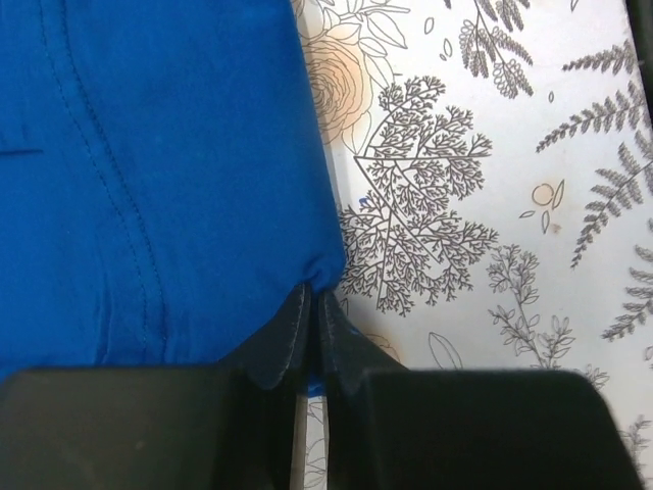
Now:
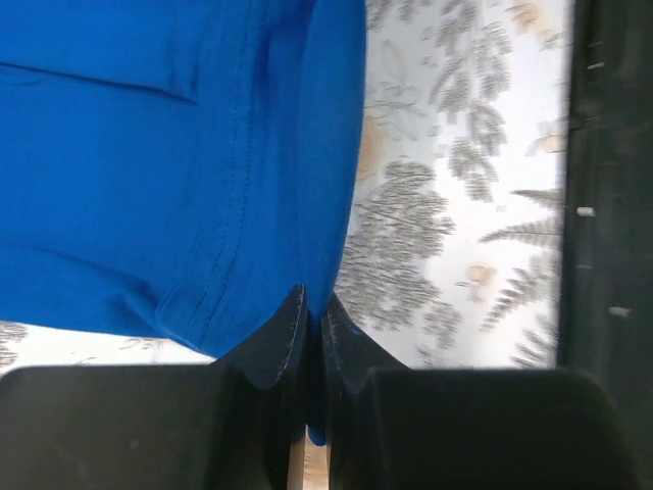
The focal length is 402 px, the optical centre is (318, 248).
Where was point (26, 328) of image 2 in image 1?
hidden
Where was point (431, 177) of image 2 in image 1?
[442, 88]
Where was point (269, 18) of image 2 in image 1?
out of view
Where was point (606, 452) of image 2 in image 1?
on the gripper
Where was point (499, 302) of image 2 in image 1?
[589, 222]
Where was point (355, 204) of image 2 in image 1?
[354, 159]
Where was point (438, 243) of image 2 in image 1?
[476, 172]
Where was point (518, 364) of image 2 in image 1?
[640, 297]
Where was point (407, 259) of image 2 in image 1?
[444, 206]
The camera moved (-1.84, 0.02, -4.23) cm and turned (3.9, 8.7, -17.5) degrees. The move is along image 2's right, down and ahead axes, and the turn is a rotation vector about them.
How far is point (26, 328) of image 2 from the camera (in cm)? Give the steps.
Match in image 1: hidden, so can't triangulate
Estimated depth ~ 19.6 cm
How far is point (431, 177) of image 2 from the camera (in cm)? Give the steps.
Match in image 1: (442, 88)
Lens distortion: small
Without the rotation = (442, 88) rotated by (-3.9, -8.7, 17.5) degrees = (412, 157)
Parallax in y = 157 - 177 = -20 px
Pixels from centre = 157 - 248 = -91 px
Depth = (focal length * move down - pixels from centre * move ahead) / parallax = (402 * 0.02 - (-91) * (-4.23)) / (-20) = (8.04 - 384.93) / (-20) = -376.89 / (-20) = 18.8 cm
